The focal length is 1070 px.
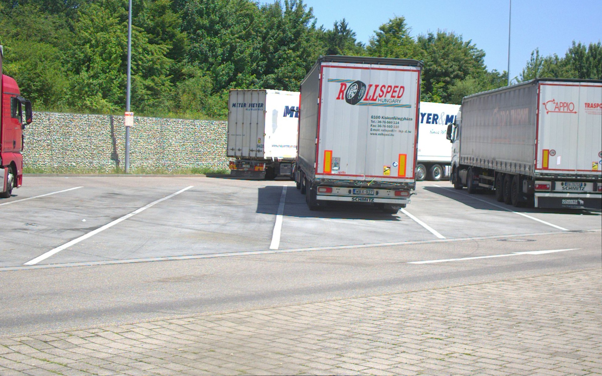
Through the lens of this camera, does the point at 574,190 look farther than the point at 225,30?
No

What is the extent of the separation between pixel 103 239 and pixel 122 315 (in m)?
9.43

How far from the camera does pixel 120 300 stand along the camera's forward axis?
1142cm

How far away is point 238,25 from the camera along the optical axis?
58.3 metres

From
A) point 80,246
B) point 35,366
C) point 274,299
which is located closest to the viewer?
point 35,366

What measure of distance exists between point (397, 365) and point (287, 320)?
1912 millimetres

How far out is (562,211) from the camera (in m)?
32.9

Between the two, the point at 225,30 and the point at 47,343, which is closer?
the point at 47,343

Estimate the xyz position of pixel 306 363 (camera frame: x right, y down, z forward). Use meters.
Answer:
(0.06, 1.27, 7.66)

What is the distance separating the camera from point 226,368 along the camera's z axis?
286 inches

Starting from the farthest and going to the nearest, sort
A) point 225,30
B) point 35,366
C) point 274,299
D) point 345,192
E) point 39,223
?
point 225,30
point 345,192
point 39,223
point 274,299
point 35,366

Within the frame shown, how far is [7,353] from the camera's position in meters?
7.54

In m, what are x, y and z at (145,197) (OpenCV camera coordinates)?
(-4.53, 0.39, 31.81)

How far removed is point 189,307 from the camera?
11.0 meters

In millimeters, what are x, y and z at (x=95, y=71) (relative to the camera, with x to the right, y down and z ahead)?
(-9490, -5210, 50057)

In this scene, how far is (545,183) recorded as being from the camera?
32.1m

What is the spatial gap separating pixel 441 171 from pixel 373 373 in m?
49.2

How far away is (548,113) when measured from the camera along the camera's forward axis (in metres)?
31.9

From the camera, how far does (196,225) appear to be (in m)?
22.9

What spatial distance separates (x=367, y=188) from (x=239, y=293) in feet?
49.0

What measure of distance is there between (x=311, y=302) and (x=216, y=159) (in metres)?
41.2

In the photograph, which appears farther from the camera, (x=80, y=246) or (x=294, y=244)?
(x=294, y=244)

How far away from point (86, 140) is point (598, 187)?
2359 centimetres
